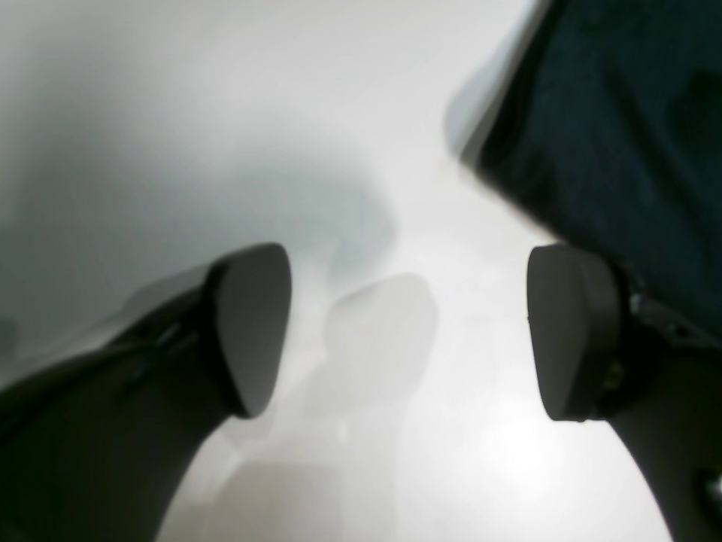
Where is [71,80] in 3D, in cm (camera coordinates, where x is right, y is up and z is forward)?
(-8.0, 5.3, 12.6)

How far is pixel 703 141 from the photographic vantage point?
0.193 m

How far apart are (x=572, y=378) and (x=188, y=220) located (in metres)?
0.118

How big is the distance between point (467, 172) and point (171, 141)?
0.100 metres

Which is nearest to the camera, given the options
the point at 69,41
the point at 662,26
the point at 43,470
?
the point at 43,470

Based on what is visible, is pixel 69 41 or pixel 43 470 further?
pixel 69 41

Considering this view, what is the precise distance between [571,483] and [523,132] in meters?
0.146

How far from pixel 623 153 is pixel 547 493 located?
6.04 inches

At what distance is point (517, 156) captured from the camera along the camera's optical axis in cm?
15.8

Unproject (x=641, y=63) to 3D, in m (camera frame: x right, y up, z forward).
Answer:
(0.138, 0.102, 0.184)

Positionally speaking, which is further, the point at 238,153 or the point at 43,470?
the point at 238,153

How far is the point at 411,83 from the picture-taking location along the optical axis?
0.494 feet

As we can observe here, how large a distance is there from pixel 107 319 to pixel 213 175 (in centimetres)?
5.3

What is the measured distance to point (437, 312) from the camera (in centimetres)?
15.1

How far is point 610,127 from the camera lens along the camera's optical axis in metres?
0.174

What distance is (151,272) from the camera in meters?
0.133

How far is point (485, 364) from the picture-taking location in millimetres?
153

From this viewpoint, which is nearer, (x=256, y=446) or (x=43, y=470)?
(x=43, y=470)

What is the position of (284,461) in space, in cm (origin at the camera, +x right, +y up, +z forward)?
(-2.5, -6.5, 14.4)

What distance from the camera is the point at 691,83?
19.2 cm

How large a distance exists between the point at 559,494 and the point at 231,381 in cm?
14.7

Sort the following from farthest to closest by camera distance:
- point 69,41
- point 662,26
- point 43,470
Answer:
point 662,26 → point 69,41 → point 43,470

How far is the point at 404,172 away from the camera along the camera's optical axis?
15.0cm
